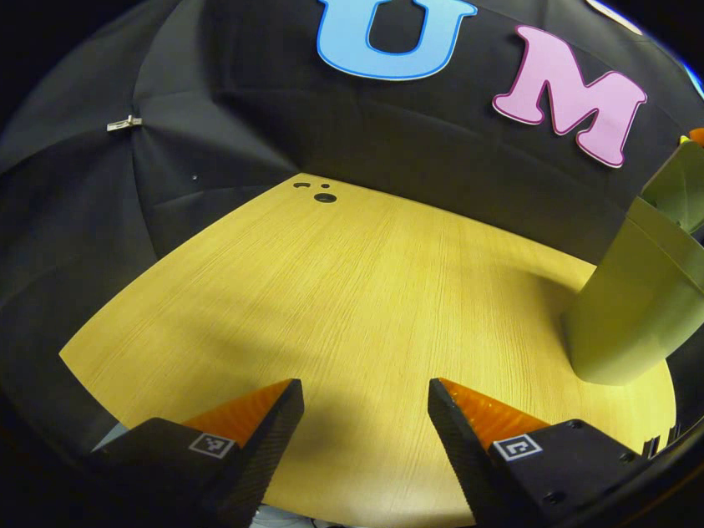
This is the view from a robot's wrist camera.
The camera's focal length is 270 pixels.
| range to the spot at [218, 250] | 40.8 centimeters |
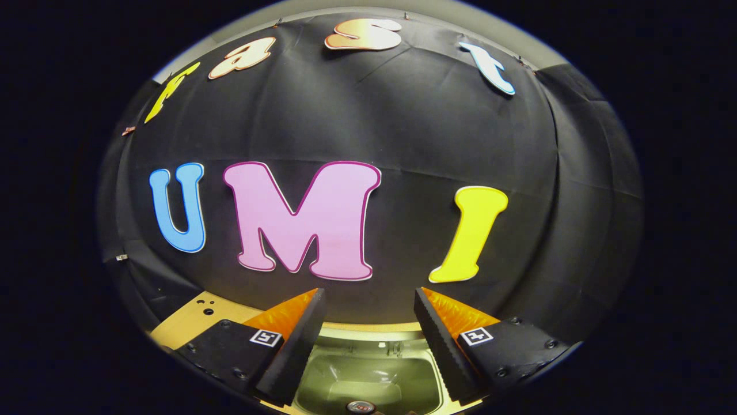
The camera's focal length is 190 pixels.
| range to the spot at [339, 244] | 38.9 centimeters |
